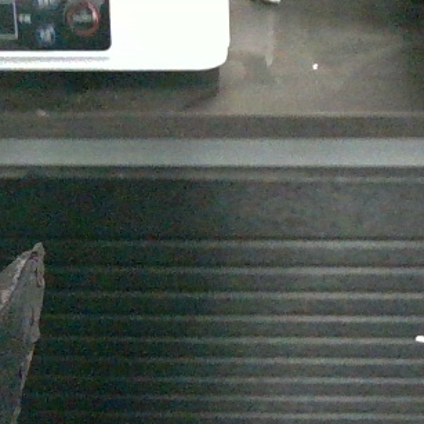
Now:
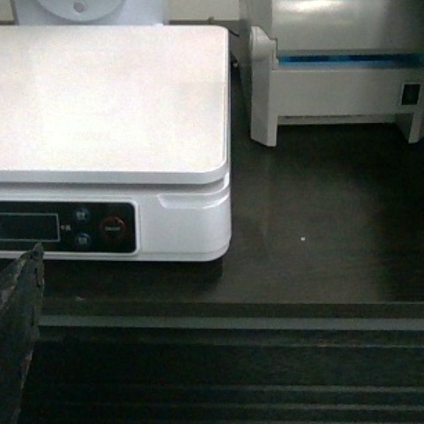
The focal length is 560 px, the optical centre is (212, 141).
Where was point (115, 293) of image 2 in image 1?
[86, 108]
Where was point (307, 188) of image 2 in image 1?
[317, 33]
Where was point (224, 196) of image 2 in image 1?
out of view
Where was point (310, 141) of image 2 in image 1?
[319, 1]
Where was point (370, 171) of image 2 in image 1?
[390, 21]
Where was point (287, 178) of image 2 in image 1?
[295, 27]
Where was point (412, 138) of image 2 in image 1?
out of view
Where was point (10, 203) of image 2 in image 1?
out of view
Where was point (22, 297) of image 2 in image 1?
on the gripper
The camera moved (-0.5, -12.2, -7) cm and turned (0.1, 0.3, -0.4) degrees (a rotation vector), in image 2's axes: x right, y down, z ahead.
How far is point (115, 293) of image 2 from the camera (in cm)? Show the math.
Match in image 1: (86, 108)
Lens distortion: small
With the camera's turn undone = (86, 108) rotated by (-0.1, -0.3, 0.4) degrees = (83, 108)
Disparity in y = 108 - 293 = -185 px
Pixels from centre = 108 - 141 = -33 px
Depth = (focal length × move down - pixels from centre × move ahead) / disparity = (560 × (-12.2) - (-33) × (-7)) / (-185) = (-6832 - 231) / (-185) = -7063 / (-185) = 38.2 cm
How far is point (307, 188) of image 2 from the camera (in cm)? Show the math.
Match in image 1: (317, 33)
Lens distortion: small
With the camera's turn undone = (317, 33) rotated by (-0.1, -0.3, 0.4) degrees = (315, 35)
Disparity in y = 35 - 188 = -153 px
Pixels from centre = 35 - 141 = -106 px
Depth = (focal length × move down - pixels from centre × move ahead) / disparity = (560 × (-12.2) - (-106) × (-7)) / (-153) = (-6832 - 742) / (-153) = -7574 / (-153) = 49.5 cm
